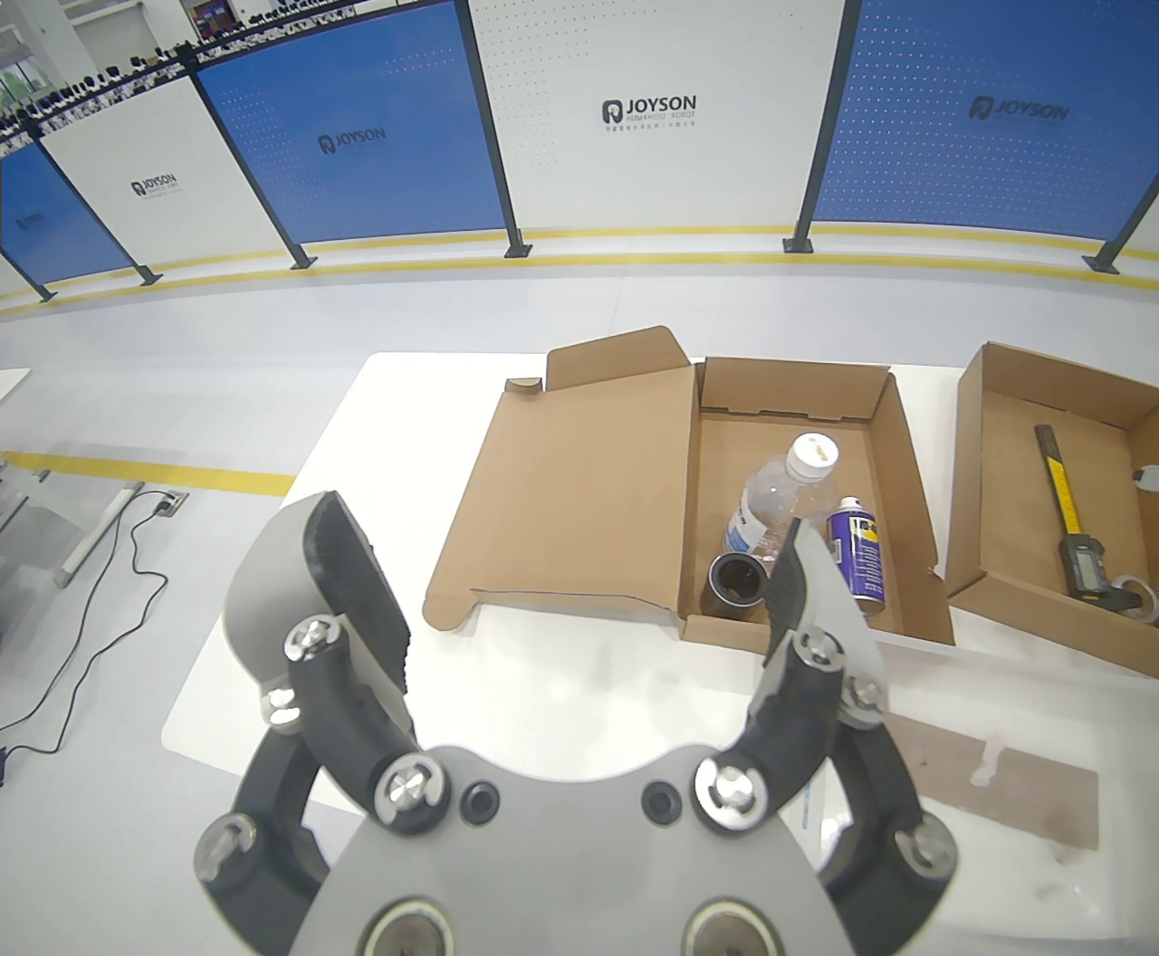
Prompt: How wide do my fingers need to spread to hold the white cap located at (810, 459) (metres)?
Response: Approximately 0.029 metres.

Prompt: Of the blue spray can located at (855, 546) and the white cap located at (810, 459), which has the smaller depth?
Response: Looks like the white cap.

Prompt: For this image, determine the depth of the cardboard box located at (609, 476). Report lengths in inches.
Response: That's 18.6 inches.

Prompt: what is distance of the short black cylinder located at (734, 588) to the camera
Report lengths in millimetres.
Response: Maybe 378 millimetres.

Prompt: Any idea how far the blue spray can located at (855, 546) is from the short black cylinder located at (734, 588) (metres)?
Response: roughly 0.126 metres

